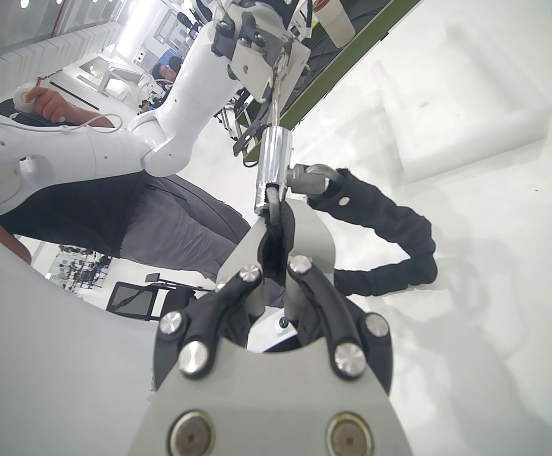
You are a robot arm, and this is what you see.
Which object lies further away from the lens, pixel 283,150 or pixel 443,261?
(1) pixel 443,261 (2) pixel 283,150
Answer: 1
which of pixel 206,264 and pixel 289,280 does the camera see from farther away
(1) pixel 289,280 (2) pixel 206,264
Answer: 2
depth from camera for pixel 139,359
(1) 256 millimeters (2) 444 millimeters
Answer: 1
